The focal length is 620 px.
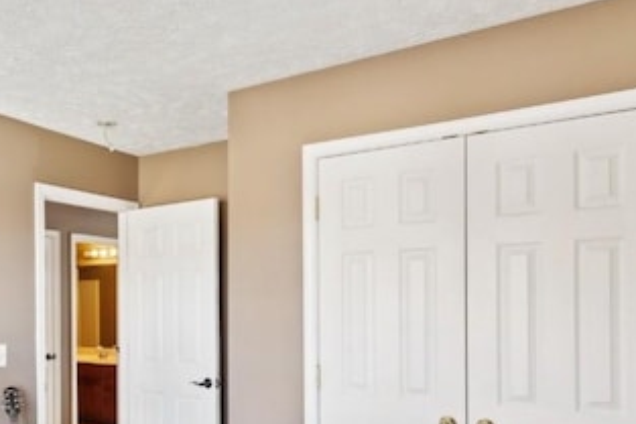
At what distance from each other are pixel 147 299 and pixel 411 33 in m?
2.32

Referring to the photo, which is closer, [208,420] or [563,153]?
[563,153]

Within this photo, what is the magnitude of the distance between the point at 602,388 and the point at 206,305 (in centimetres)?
216

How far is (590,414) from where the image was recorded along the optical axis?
7.50 ft

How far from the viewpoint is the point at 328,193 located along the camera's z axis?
9.09ft

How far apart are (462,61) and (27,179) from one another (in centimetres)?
232

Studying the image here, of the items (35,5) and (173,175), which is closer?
(35,5)

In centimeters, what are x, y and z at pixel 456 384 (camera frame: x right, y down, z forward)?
(52, 68, 246)

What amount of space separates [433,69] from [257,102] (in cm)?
80

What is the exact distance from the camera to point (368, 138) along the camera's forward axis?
2.73m

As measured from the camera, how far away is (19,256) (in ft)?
10.6

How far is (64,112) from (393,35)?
1728 mm

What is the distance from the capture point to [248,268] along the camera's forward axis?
2.92 meters

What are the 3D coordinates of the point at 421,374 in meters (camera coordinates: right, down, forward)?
(0.40, 0.66, 2.52)

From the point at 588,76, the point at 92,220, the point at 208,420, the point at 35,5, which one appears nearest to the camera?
the point at 35,5

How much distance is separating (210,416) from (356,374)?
1.36 metres

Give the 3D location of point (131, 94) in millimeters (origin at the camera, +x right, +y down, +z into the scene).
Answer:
(-916, -571, 2984)

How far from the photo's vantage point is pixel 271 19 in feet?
7.74

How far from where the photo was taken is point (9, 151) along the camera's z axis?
3253 mm

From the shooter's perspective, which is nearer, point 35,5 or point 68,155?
point 35,5

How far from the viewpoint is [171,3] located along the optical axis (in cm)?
216

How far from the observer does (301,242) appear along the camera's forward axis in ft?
9.23

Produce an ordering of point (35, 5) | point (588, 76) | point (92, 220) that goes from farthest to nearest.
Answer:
1. point (92, 220)
2. point (588, 76)
3. point (35, 5)
